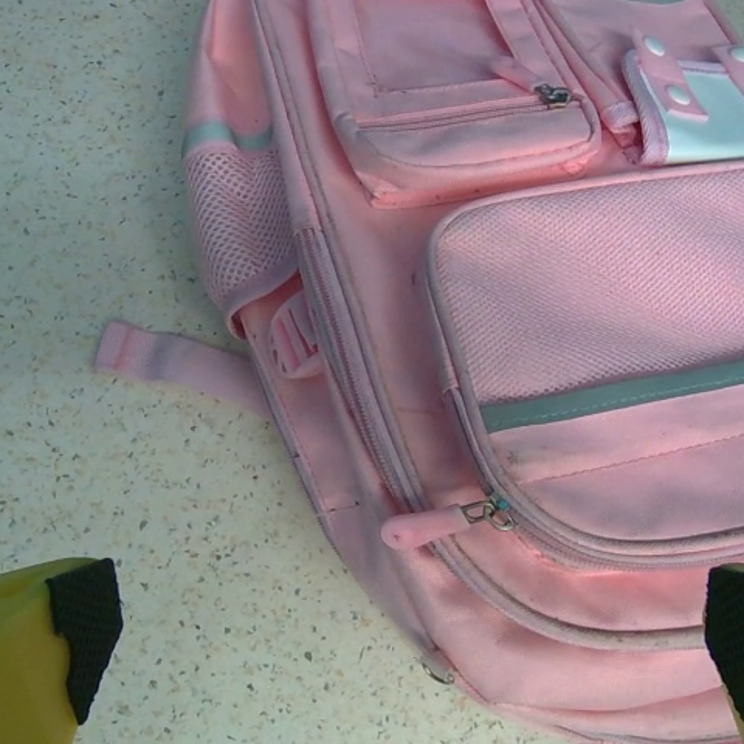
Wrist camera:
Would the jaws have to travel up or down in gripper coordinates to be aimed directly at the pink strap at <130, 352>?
Down.
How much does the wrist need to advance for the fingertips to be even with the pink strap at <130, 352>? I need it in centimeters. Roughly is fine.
About 20cm.
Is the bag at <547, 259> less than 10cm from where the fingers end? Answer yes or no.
No.
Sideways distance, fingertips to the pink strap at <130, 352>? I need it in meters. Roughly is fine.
Left: 0.14m.
